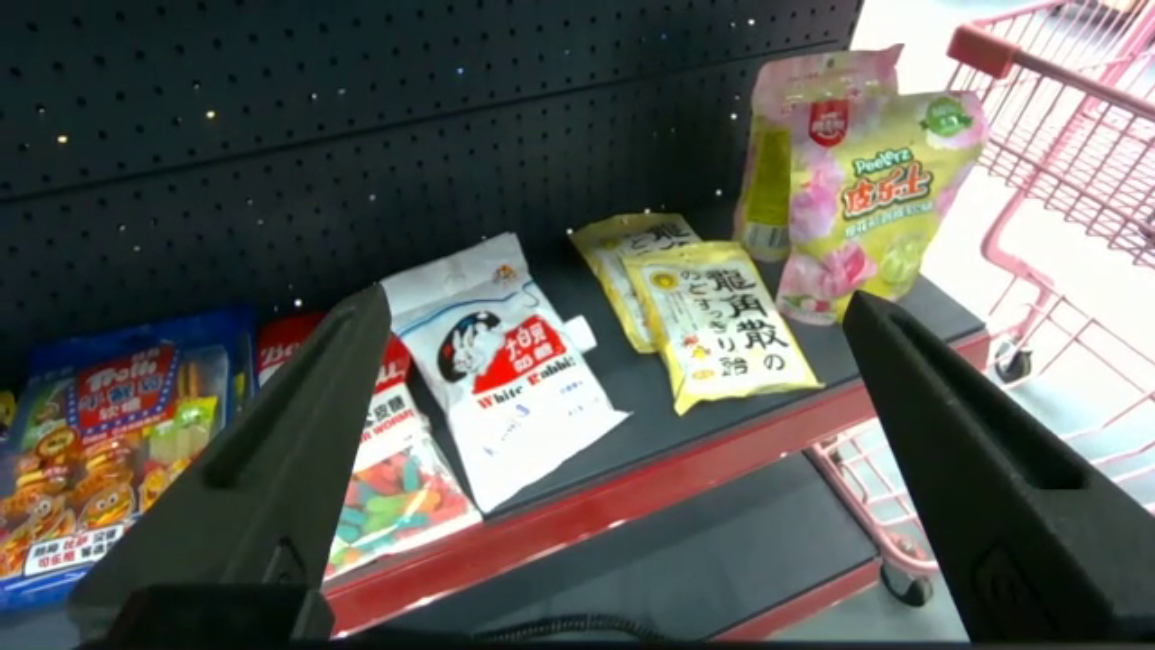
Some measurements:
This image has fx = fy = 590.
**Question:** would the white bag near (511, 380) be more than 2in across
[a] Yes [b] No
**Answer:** a

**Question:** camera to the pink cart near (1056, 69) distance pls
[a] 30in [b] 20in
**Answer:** b

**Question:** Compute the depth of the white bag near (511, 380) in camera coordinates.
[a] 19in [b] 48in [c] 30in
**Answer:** a

